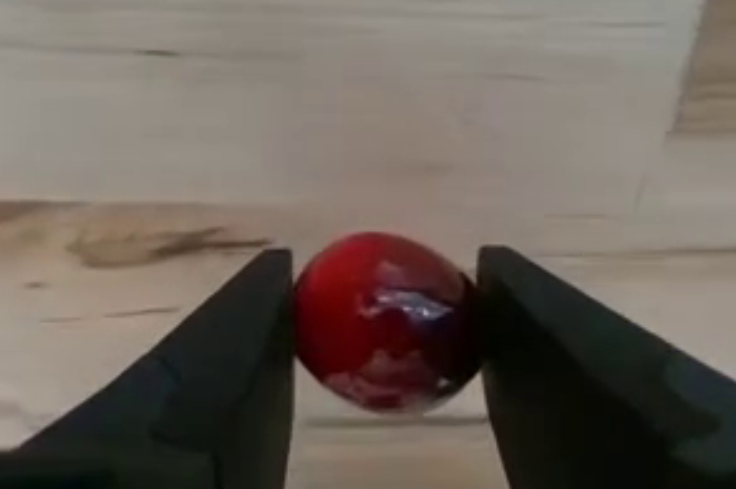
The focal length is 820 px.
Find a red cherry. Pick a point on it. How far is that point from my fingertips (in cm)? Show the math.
Where the fingertips would meet: pixel (397, 282), depth ≈ 10.9 cm
Red cherry: pixel (389, 328), depth ≈ 8.9 cm
Ahead = object depth − fingertip depth = 8.9 − 10.9 = -2.0 cm
Right of the fingertips ≈ -0.3 cm
Down from the fingertips ≈ 0.2 cm
Total distance = √(ahead² + right² + down²) = √((-2.0)² + (-0.3)² + 0.2²) = 2.0 cm
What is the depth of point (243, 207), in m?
0.122
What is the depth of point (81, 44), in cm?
10.8
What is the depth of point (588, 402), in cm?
6.9
